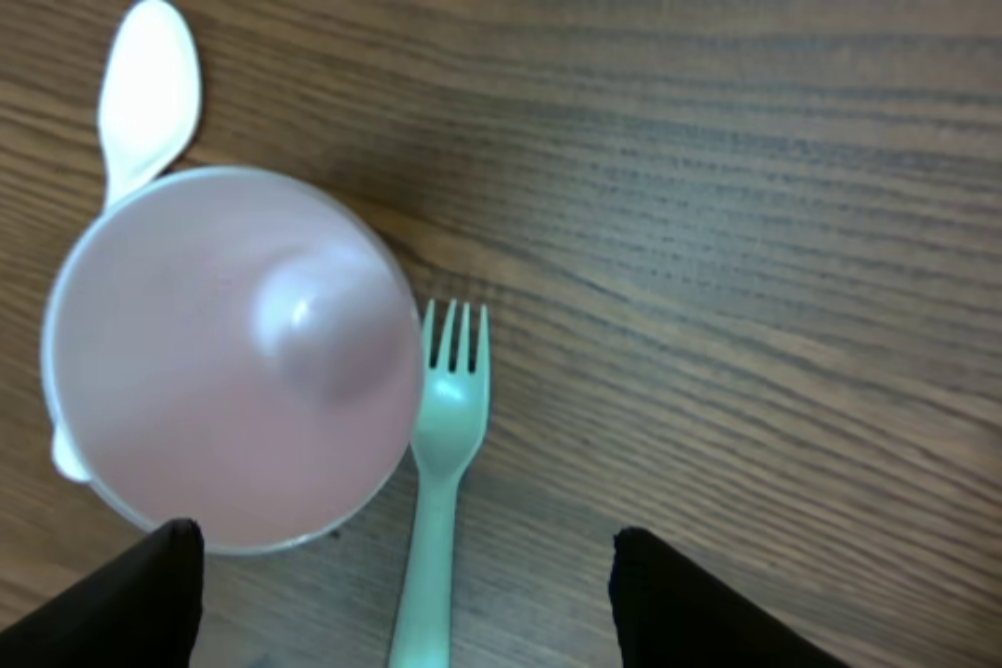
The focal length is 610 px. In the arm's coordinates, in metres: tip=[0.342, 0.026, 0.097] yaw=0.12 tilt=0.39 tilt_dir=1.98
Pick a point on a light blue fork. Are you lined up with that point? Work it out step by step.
Light blue fork: pixel (453, 414)
Where the gripper would land: (444, 418)
Error right in the picture ≈ 0.003 m
Error up in the picture ≈ 0.001 m
Picture right, in the arm's axes = (cos(yaw), sin(yaw)) = (cos(0.12), sin(0.12)) = (0.993, 0.120)
Picture up, in the arm's axes = (-sin(yaw), cos(yaw)) = (-0.120, 0.993)
Move = error right × picture right + error up × picture up = 0.003 × (0.993, 0.120) + 0.001 × (-0.120, 0.993) = (0.003, 0.001) m
Goal = tip + move = (0.342, 0.026) + (0.003, 0.001) = (0.345, 0.027) m
Length of the move = √(0.003² + 0.001²) = 0.003 m
Lined up (within 0.02 m)? 0.003 < 0.02, so yes
